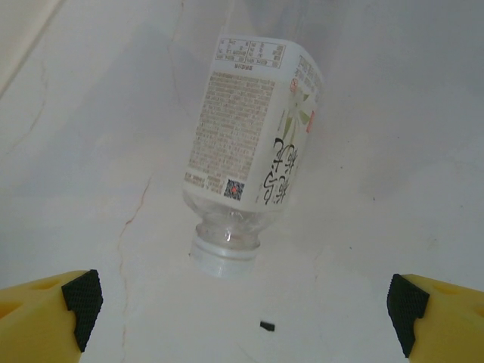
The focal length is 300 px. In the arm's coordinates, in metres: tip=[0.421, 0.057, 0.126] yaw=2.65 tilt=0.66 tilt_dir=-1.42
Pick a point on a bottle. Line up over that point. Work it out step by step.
Bottle: pixel (265, 88)
Spot straight below the gripper: (314, 240)
Gap right in the image ≈ -0.008 m
Gap up in the image ≈ 0.079 m
Image right, in the arm's axes = (cos(yaw), sin(yaw)) = (cos(2.65), sin(2.65)) = (-0.882, 0.472)
Image up, in the arm's axes = (-sin(yaw), cos(yaw)) = (-0.472, -0.882)
Move = gap right × image right + gap up × image up = -0.008 × (-0.882, 0.472) + 0.079 × (-0.472, -0.882) = (-0.030, -0.073) m
Goal = tip + move = (0.421, 0.057) + (-0.030, -0.073) = (0.391, -0.016) m
Length of the move = √((-0.030)² + (-0.073)²) = 0.079 m
Lined up already (within 0.02 m)? 0.079 ≥ 0.02, so no
